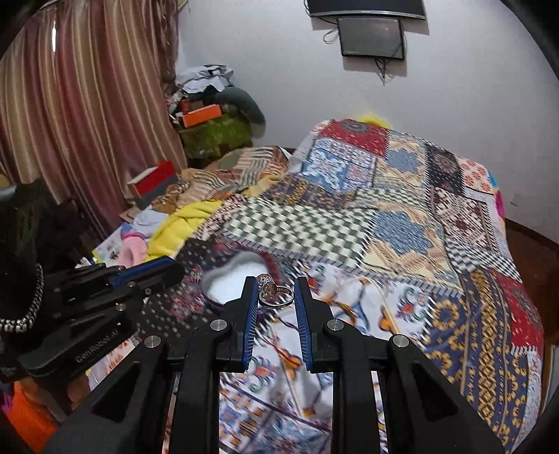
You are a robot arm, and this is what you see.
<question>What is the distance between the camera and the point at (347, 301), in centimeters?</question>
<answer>~25.0cm</answer>
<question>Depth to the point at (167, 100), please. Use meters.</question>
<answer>~1.498m</answer>
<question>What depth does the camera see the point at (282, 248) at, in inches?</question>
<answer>~13.4in</answer>
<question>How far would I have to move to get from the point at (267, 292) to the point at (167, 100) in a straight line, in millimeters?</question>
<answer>~1971mm</answer>
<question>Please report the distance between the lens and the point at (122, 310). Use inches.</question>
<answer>~3.7in</answer>
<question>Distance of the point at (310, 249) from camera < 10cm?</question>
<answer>nope</answer>
